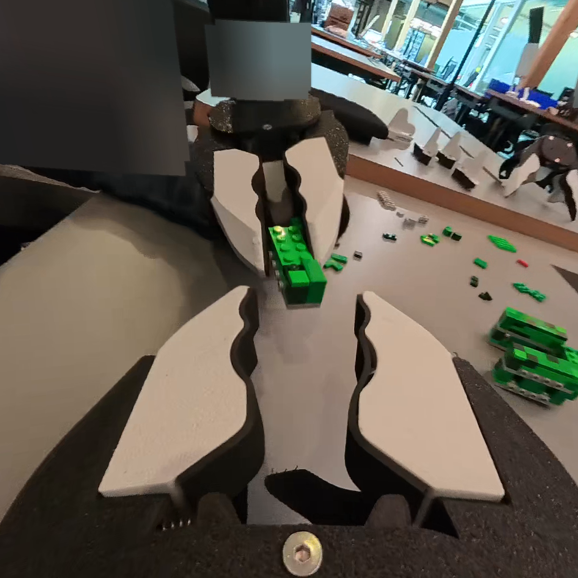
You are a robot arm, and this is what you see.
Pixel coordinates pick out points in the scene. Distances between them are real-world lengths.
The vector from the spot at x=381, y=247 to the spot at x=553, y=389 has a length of 21.2 cm.
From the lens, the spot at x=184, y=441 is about 6.8 cm away.
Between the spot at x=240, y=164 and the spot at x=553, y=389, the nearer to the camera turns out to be the spot at x=240, y=164.
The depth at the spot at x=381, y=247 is 38.7 cm.
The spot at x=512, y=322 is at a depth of 27.6 cm.
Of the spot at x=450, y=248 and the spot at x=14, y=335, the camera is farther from the spot at x=450, y=248.
